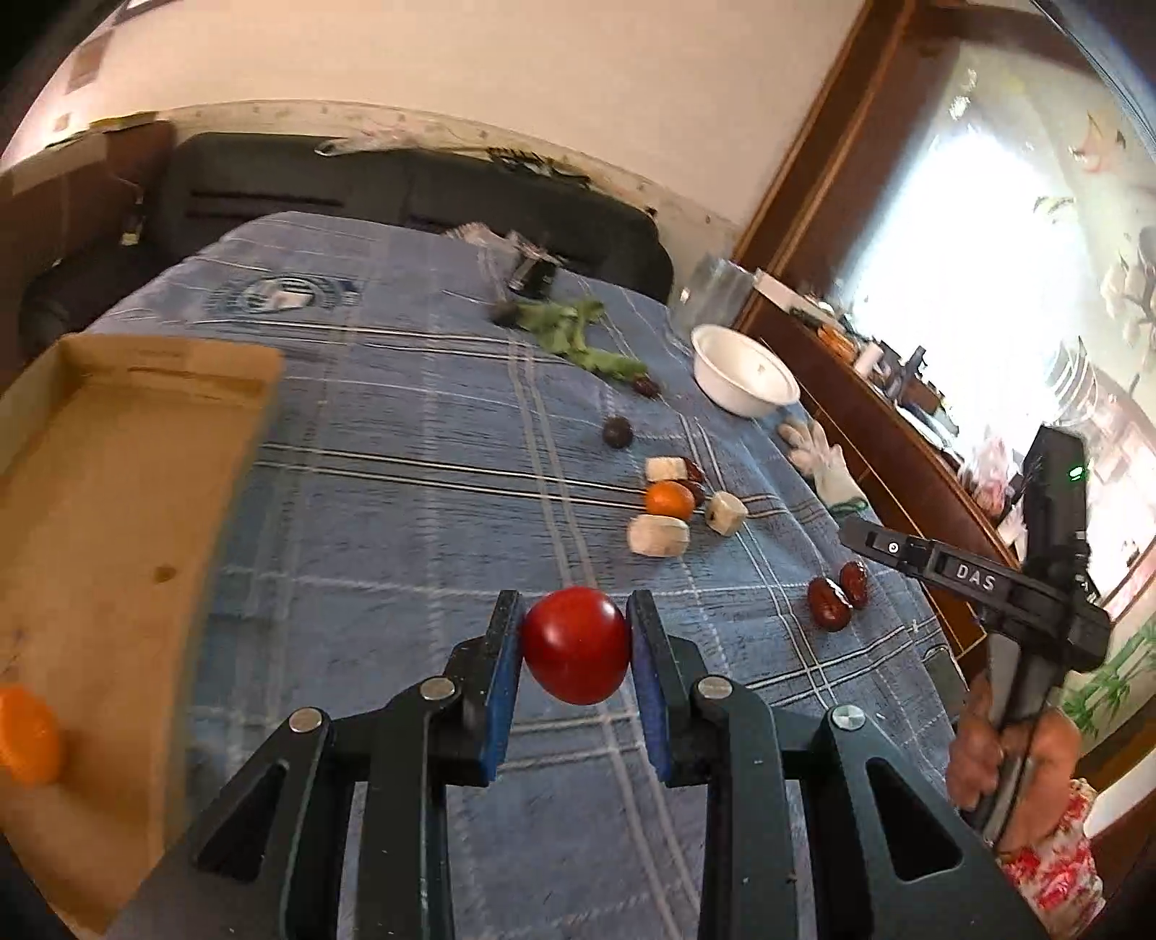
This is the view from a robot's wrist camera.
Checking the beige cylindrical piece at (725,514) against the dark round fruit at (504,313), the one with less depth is the beige cylindrical piece.
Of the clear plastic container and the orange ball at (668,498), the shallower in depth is the orange ball.
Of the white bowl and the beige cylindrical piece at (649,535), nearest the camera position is the beige cylindrical piece.
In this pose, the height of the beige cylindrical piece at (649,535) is 2.3 centimeters.
